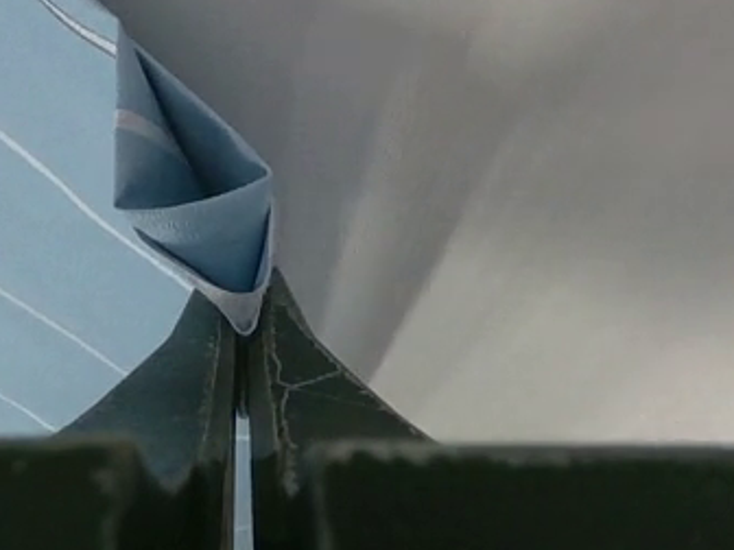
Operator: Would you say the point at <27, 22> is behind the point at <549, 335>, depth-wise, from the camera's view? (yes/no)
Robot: no
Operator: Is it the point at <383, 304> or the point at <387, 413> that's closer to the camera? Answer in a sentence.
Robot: That's the point at <387, 413>.
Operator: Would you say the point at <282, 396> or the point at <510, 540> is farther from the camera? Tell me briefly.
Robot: The point at <282, 396>, by depth.
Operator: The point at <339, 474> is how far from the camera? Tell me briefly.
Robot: About 4 cm.
